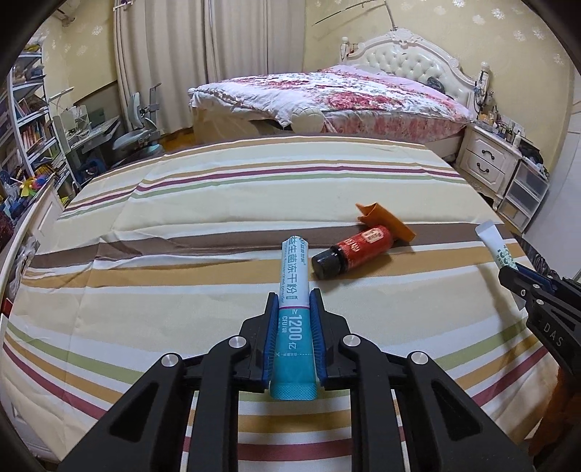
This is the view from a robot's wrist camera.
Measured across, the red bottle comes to twenty-two millimetres.
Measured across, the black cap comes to twenty-one millimetres.
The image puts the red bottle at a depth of one hundred sixty-one millimetres.
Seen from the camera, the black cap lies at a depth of one hundred sixty-one millimetres.
